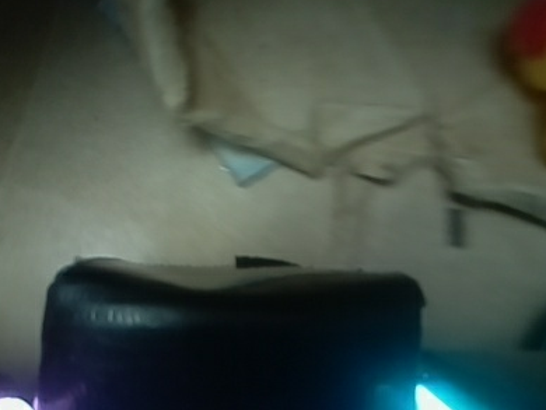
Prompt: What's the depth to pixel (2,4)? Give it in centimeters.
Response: 8.4 cm.

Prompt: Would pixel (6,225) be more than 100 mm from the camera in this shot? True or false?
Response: False.

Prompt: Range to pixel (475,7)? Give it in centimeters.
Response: 9.4 cm.

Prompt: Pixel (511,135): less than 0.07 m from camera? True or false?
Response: False.

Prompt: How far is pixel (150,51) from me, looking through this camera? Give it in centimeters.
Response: 7.0 cm.

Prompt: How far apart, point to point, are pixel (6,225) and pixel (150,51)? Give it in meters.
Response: 0.044 m.

